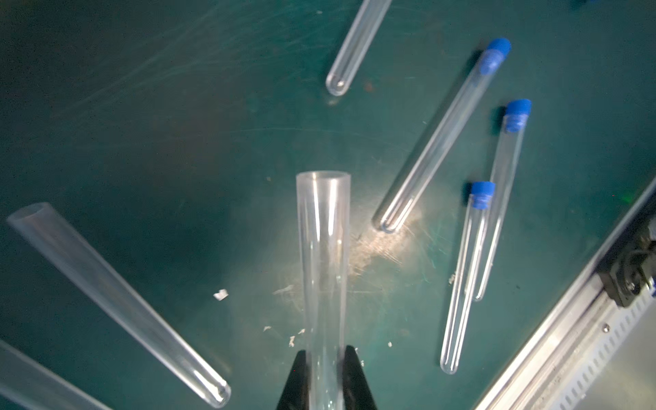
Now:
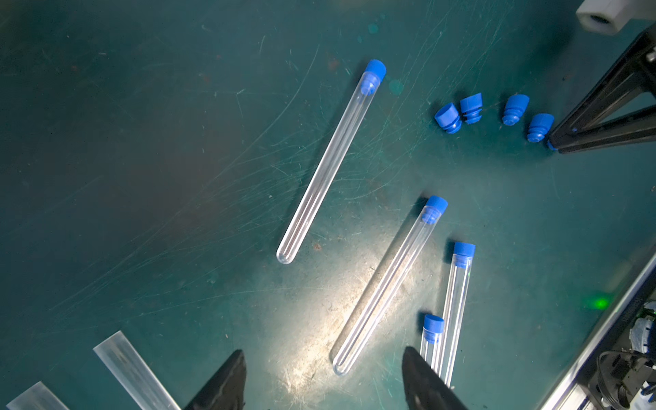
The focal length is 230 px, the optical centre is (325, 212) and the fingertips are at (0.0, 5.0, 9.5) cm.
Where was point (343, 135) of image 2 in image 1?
out of view
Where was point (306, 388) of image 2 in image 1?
[352, 249]
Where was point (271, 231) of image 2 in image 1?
[319, 58]
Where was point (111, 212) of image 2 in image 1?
out of view
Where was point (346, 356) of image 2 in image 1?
[393, 219]
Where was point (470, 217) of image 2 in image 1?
[524, 81]
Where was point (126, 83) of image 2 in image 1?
out of view
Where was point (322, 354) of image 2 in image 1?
[368, 214]
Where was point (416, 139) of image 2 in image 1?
out of view
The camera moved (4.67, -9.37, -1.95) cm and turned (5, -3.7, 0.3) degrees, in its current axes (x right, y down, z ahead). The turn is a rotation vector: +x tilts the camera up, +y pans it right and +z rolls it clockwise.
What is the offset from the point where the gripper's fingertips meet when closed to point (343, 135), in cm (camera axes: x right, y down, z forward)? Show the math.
Match in image 1: out of view, so can't triangulate
Depth ≈ 18.2 cm
Right of the camera ≈ 1.4 cm
Down from the camera ≈ -5.8 cm
Offset = (right, down, depth) - fingertips = (1.4, -5.8, 18.2) - (0.0, 5.0, 9.5) = (1.4, -10.8, 8.7) cm
Would the fingertips close on that exact spot? no
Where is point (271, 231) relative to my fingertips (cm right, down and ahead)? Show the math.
Match in image 1: (319, 58)
Lens distortion: small
With the camera's turn undone = (319, 58) rotated by (-5, 3.7, -0.3) degrees = (333, 85)
Shift in y = 85 - 231 = -146 px
Pixels from centre = 85 - 212 = -127 px
Depth = (focal length × move down - pixels from centre × move ahead) / shift = (230 × (-9.37) - (-127) × (-1.95)) / (-146) = (-2155.1 - 247.65) / (-146) = -2402.75 / (-146) = 16.5 cm
Right of the camera = (x - centre x) × depth / focal length = (271 - 325) × 16.5 / 230 = -3.9 cm
Down from the camera = (y - centre y) × depth / focal length = (231 - 212) × 16.5 / 230 = 1.4 cm
Offset = (right, down, depth) - fingertips = (-3.9, 1.4, 16.5) - (0.0, 5.0, 9.5) = (-3.9, -3.6, 7.0) cm
Would the fingertips close on that exact spot? no
